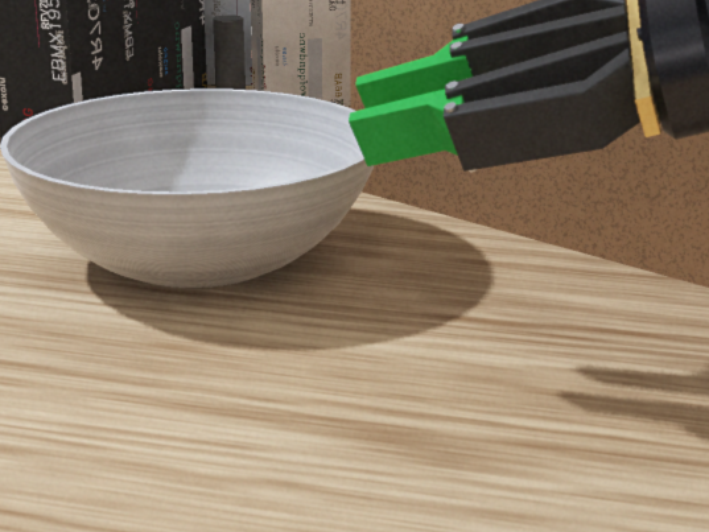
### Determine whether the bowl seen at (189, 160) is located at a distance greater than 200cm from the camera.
No

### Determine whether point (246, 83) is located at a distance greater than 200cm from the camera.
No

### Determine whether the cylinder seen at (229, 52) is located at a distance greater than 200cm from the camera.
No

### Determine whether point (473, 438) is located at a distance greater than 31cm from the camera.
Yes

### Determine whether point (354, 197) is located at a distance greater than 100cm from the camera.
No

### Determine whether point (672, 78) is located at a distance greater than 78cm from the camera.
No

